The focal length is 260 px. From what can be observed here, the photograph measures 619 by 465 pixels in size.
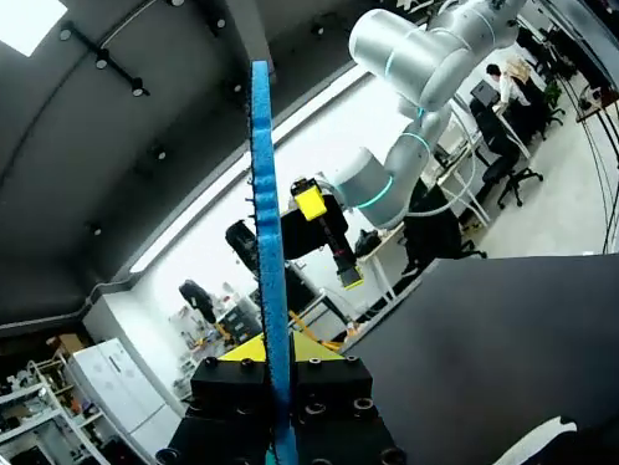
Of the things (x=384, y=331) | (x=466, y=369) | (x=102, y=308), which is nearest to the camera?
(x=466, y=369)

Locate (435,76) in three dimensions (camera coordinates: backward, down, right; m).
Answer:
(-0.289, -0.215, 0.182)

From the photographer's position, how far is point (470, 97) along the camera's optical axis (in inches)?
126.52

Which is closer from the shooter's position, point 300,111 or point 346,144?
point 300,111

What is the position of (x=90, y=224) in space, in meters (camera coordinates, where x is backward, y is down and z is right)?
(-2.607, -0.112, -2.908)

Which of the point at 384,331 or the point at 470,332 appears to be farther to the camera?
the point at 384,331

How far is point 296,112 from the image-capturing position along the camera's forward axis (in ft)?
9.849

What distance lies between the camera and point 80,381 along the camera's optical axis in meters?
1.692

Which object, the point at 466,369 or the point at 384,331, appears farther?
the point at 384,331

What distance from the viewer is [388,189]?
0.518 m

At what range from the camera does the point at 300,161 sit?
339.5 cm

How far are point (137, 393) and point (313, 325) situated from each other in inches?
95.53

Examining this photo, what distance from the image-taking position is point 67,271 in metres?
2.564

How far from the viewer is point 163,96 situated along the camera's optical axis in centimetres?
216.3

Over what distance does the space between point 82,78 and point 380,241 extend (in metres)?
3.222

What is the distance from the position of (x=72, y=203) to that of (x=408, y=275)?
410.5 cm

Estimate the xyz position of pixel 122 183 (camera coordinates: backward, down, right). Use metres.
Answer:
(-2.650, -0.629, -2.330)

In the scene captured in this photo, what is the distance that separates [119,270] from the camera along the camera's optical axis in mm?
2914

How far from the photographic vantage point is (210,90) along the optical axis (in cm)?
263.6

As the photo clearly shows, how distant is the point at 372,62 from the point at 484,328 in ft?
1.718

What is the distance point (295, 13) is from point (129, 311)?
15.116 feet

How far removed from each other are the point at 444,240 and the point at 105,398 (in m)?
3.793

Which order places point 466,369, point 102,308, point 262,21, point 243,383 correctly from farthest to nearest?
point 102,308 > point 262,21 > point 466,369 > point 243,383
